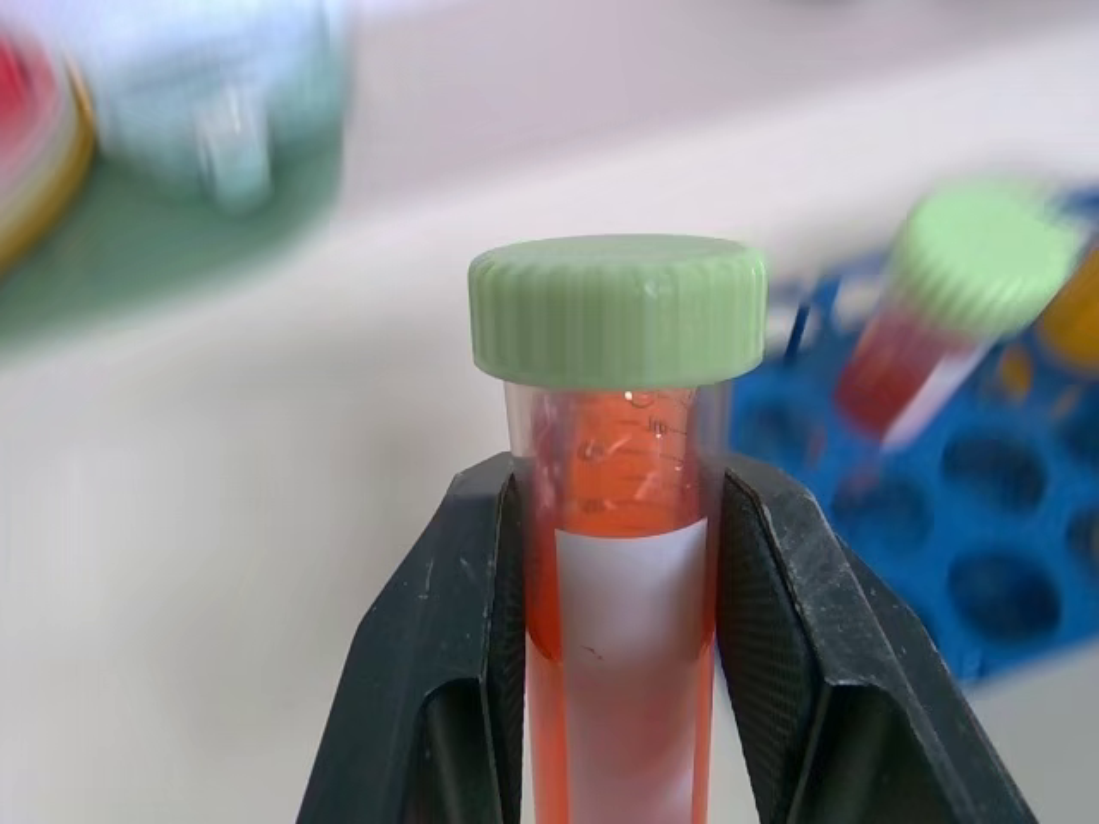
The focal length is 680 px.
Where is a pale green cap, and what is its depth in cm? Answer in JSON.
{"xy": [615, 309], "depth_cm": 6.7}
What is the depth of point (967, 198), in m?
0.149
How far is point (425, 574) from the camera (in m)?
0.069
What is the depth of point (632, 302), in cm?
6.6
